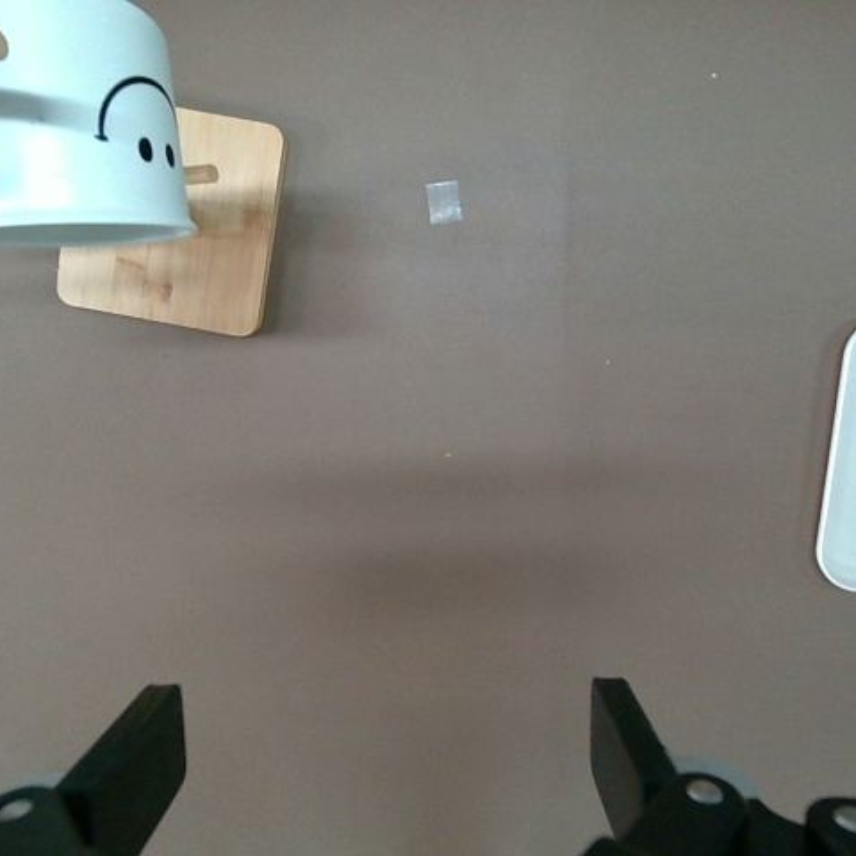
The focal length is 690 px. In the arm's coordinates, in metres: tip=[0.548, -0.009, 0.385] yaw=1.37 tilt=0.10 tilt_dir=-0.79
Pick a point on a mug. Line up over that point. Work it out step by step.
Mug: pixel (59, 134)
Going straight down, the gripper lands at: (450, 429)
Offset right in the image ~ -0.130 m
Offset up in the image ~ 0.157 m
Image right, in the arm's axes = (cos(yaw), sin(yaw)) = (cos(1.37), sin(1.37)) = (0.199, 0.980)
Image up, in the arm's axes = (-sin(yaw), cos(yaw)) = (-0.980, 0.199)
Move = offset right * image right + offset up * image up = -0.130 * (0.199, 0.980) + 0.157 * (-0.980, 0.199) = (-0.180, -0.096) m
Goal = tip + move = (0.548, -0.009) + (-0.180, -0.096) = (0.368, -0.105) m
Length of the move = sqrt((-0.180)**2 + (-0.096)**2) = 0.204 m
Already lined up (within 0.02 m)? 0.204 >= 0.02, so no
